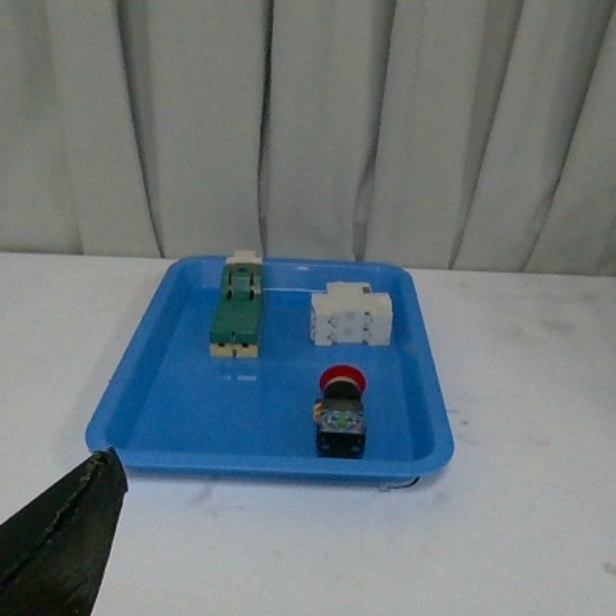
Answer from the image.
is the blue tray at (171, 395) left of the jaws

yep

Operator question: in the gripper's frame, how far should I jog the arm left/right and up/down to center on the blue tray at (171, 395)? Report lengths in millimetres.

left by 126, down by 248

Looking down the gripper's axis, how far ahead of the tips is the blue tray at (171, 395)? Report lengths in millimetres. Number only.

354

